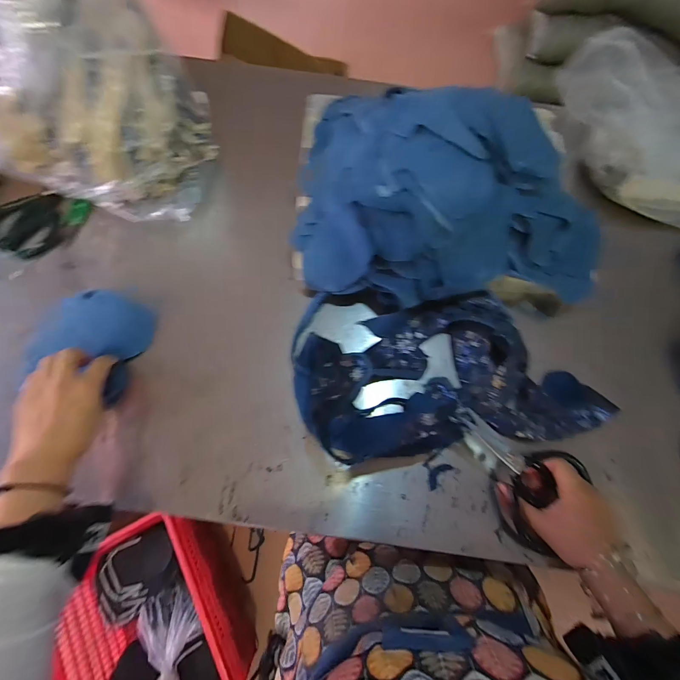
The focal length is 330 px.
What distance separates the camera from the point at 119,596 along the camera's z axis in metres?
0.881

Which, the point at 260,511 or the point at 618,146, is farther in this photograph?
the point at 618,146

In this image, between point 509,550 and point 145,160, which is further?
point 145,160

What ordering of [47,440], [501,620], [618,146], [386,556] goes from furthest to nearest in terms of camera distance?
1. [618,146]
2. [386,556]
3. [501,620]
4. [47,440]

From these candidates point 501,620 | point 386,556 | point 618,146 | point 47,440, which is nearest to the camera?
point 47,440

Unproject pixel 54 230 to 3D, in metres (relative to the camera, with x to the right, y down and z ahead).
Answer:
(-0.446, -0.172, 0.512)

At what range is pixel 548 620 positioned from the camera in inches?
17.12

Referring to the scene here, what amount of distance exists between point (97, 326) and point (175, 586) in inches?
35.27

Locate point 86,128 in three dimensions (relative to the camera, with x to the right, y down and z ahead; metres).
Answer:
(-0.331, -0.276, 0.428)

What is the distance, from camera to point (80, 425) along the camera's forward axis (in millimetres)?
356

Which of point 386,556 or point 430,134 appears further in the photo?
point 386,556

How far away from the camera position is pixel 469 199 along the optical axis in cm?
41.1

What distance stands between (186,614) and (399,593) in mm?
837

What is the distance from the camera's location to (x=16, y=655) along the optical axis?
0.824 ft

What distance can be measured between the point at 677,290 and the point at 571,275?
0.259 m

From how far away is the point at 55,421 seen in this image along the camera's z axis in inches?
13.30

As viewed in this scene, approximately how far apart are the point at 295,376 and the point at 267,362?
4.2 cm

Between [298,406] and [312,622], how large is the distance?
277 mm

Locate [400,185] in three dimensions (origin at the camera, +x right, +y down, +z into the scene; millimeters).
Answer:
(75, -193, 410)

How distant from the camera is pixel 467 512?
401mm

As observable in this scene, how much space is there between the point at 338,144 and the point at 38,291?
1.673ft

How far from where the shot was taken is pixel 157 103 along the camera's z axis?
1.551 feet

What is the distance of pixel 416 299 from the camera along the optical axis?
45.4 centimetres
